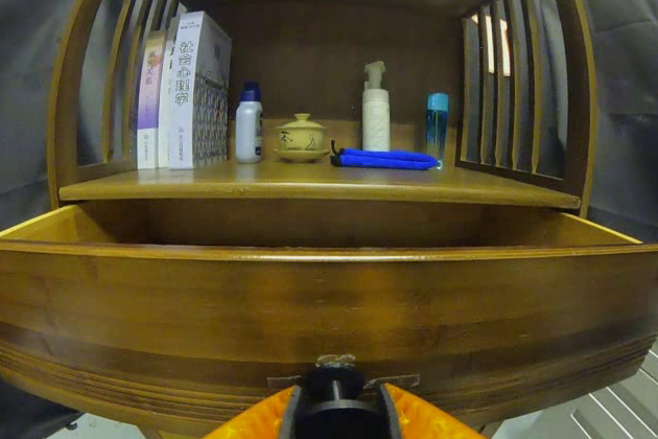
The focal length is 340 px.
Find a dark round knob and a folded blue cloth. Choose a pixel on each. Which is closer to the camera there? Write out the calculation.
Dark round knob: pixel (336, 418), depth ≈ 11.4 cm
Folded blue cloth: pixel (384, 159), depth ≈ 44.1 cm
Compare the depths: 11.4 < 44.1
Answer: dark round knob
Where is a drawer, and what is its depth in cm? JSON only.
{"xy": [79, 222], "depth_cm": 26.1}
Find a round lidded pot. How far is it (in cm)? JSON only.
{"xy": [301, 139], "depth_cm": 46.2}
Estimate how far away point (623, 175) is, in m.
0.753
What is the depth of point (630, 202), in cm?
74.1
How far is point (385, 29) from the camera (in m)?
0.510
